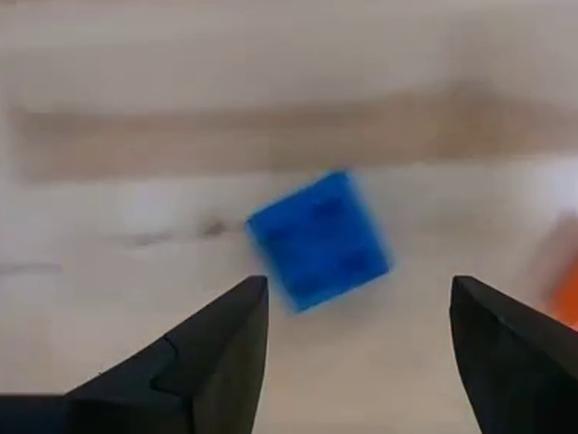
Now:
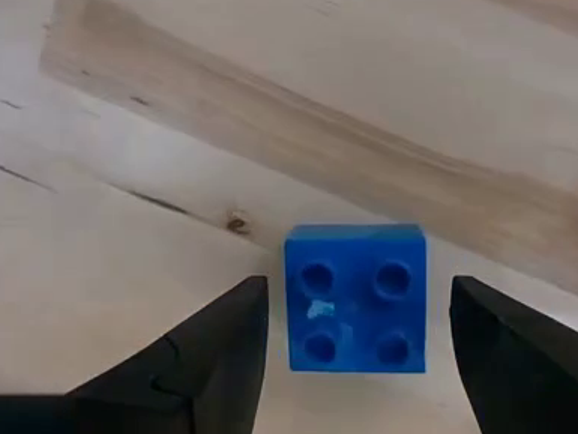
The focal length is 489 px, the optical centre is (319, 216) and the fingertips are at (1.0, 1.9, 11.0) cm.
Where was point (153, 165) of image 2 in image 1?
[137, 214]
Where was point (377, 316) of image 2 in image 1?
[331, 241]
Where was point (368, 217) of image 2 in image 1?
[305, 179]
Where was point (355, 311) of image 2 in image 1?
[318, 251]
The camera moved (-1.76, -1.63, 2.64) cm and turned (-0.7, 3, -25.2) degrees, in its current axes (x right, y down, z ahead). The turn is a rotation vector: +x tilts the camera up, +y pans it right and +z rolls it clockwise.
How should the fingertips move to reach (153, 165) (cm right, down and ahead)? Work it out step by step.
Same point in image 1: (137, 214)
Lens distortion: small
With the camera's turn undone = (137, 214) rotated by (0.7, -3, 25.2) degrees = (128, 124)
Disparity in y = 124 - 165 = -41 px
Pixels from centre = 124 - 216 = -92 px
Depth = (focal length * move down - pixels from centre * move ahead) / disparity = (489 * (-1.63) - (-92) * 2.64) / (-41) = (-797.07 - (-242.88)) / (-41) = -554.19 / (-41) = 13.5 cm
Right of the camera = (x - centre x) * depth / focal length = (153 - 319) * 13.5 / 489 = -4.6 cm
Down from the camera = (y - centre y) * depth / focal length = (165 - 216) * 13.5 / 489 = -1.4 cm
Offset = (right, down, depth) - fingertips = (-4.6, -1.4, 13.5) - (1.0, 1.9, 11.0) = (-5.6, -3.3, 2.5) cm
Between the fingers? no
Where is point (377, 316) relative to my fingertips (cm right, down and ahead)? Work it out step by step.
Same point in image 1: (331, 241)
Lens distortion: small
With the camera's turn undone = (331, 241) rotated by (0.7, -3, 25.2) degrees = (296, 232)
Disparity in y = 232 - 316 = -84 px
Pixels from centre = 232 - 216 = 16 px
Depth = (focal length * move down - pixels from centre * move ahead) / disparity = (489 * (-1.63) - 16 * 2.64) / (-84) = (-797.07 - 42.24) / (-84) = -839.31 / (-84) = 10.0 cm
Right of the camera = (x - centre x) * depth / focal length = (377 - 319) * 10.0 / 489 = 1.2 cm
Down from the camera = (y - centre y) * depth / focal length = (316 - 216) * 10.0 / 489 = 2.0 cm
Offset = (right, down, depth) - fingertips = (1.2, 2.0, 10.0) - (1.0, 1.9, 11.0) = (0.2, 0.1, -1.0) cm
Between the fingers? yes
